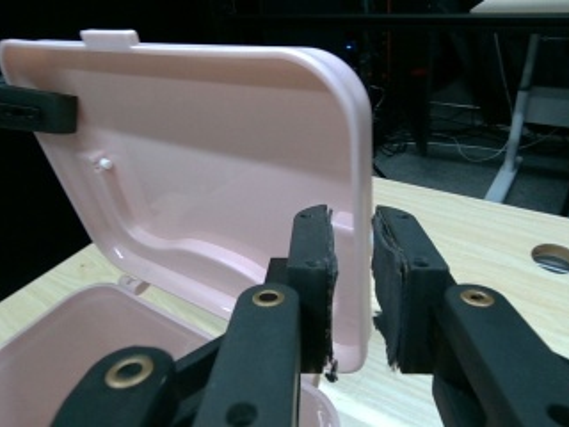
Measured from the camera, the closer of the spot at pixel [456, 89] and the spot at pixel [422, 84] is the spot at pixel [422, 84].
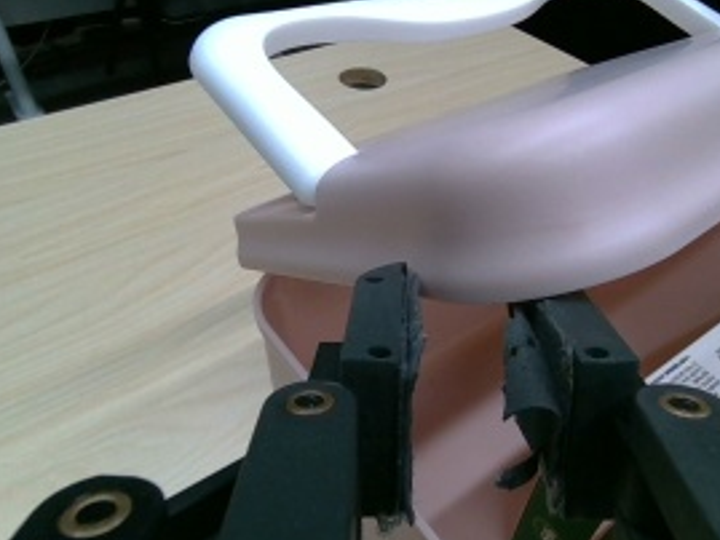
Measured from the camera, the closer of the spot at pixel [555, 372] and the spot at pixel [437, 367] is the spot at pixel [555, 372].
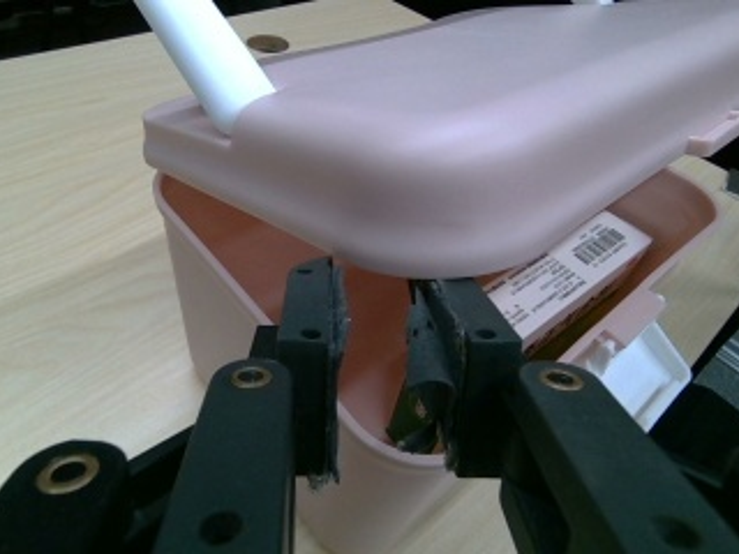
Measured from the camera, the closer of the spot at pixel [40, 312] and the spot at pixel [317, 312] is the spot at pixel [317, 312].
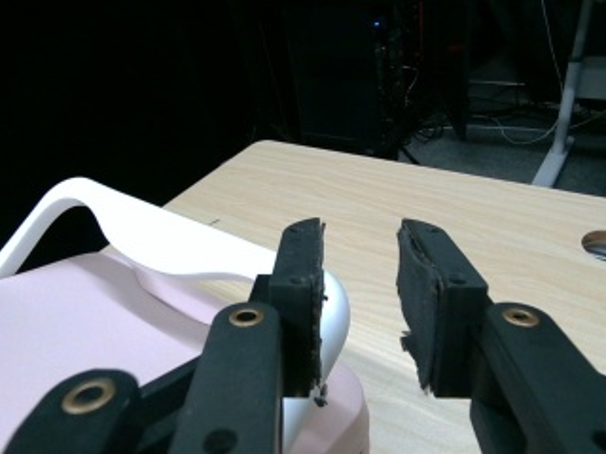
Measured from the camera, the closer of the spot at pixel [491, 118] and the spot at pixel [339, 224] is the spot at pixel [339, 224].
